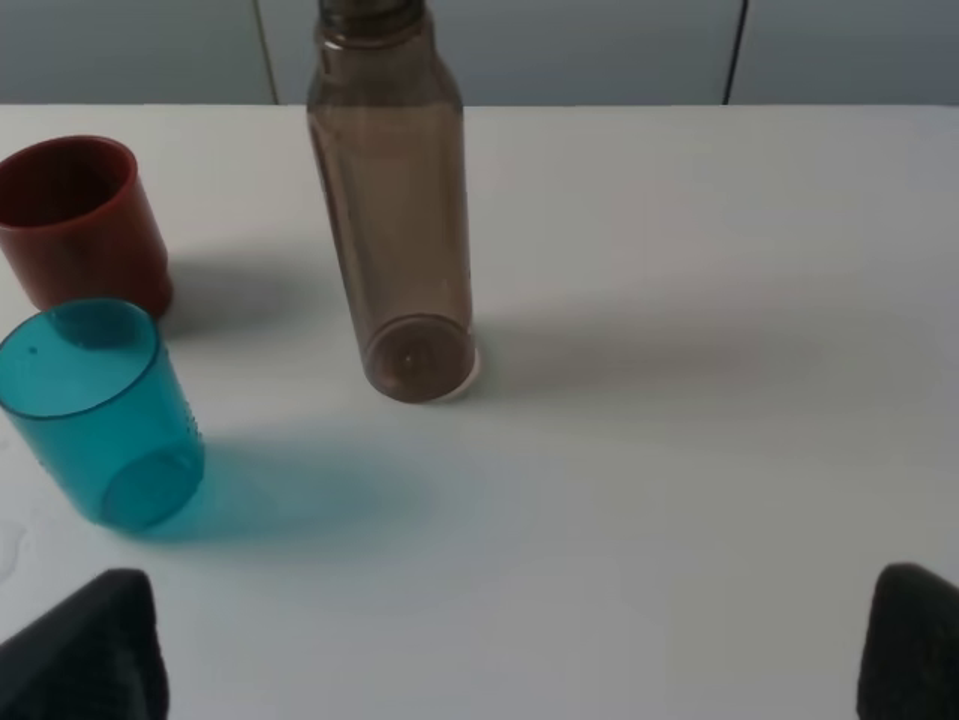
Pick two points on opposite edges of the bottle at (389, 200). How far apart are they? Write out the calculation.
Physical size ≈ 5.0 cm
Endpoints: (327, 204), (465, 196)
Size in the image = √((465 − 327)² + (204 − 196)²) = 138 px
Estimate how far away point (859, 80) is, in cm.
65.3
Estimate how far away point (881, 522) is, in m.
0.369
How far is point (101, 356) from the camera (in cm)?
35.7
